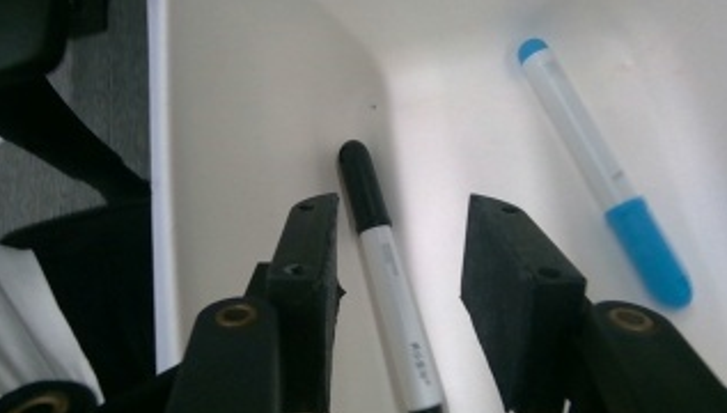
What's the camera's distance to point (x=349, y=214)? roughly 9.4 inches
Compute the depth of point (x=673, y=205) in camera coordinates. roughly 8.7 inches
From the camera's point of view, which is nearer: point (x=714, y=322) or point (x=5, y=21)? point (x=714, y=322)
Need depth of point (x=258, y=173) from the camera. roughly 6.1 inches
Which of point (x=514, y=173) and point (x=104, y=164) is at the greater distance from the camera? point (x=104, y=164)
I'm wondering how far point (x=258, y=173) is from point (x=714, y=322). roughly 7.7 inches
